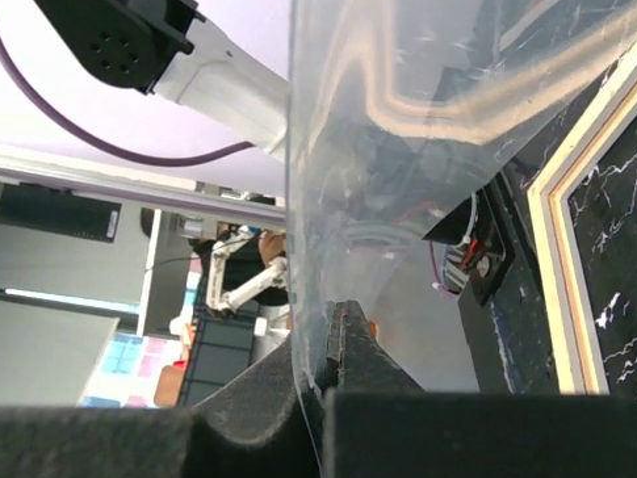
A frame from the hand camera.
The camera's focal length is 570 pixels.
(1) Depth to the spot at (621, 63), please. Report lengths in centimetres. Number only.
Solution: 34.8
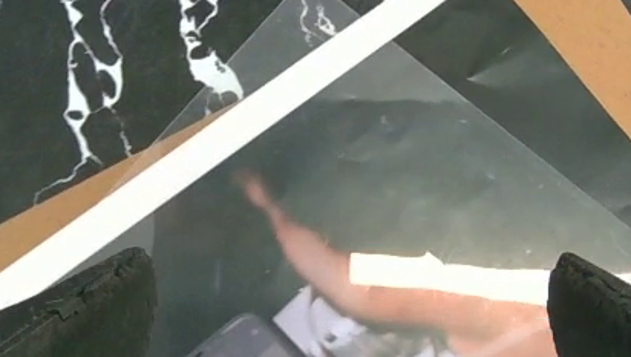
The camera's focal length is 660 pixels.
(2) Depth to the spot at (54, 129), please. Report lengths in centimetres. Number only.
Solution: 30.0
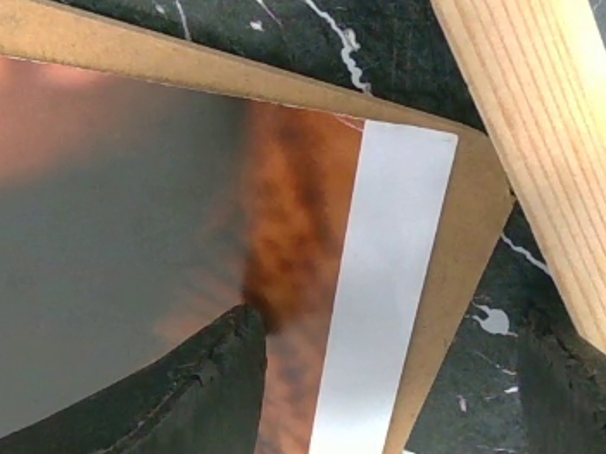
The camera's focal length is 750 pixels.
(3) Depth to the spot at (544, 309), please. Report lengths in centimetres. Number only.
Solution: 13.8
